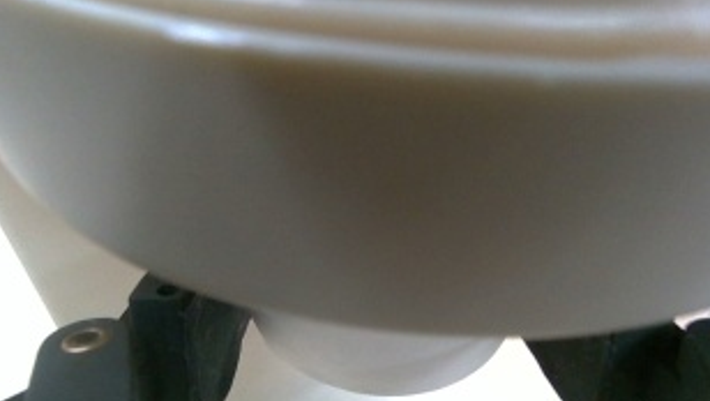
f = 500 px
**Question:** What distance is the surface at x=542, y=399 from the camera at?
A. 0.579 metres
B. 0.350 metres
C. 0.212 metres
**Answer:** C

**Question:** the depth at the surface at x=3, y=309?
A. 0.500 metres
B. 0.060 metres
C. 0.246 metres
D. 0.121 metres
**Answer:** C

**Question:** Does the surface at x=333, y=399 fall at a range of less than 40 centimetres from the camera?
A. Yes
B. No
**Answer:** A

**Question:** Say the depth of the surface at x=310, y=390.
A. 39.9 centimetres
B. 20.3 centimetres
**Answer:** B

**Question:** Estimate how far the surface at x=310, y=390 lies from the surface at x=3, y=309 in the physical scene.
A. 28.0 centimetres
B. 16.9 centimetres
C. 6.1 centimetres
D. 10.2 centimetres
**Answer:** B

